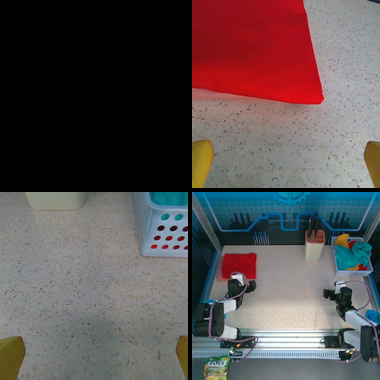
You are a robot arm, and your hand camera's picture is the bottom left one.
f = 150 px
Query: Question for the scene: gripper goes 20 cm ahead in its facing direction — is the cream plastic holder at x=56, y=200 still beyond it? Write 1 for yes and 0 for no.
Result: 1
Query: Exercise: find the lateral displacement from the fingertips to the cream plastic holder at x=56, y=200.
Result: The left/right gap between the gripper fingers and the cream plastic holder at x=56, y=200 measures 83 mm left.
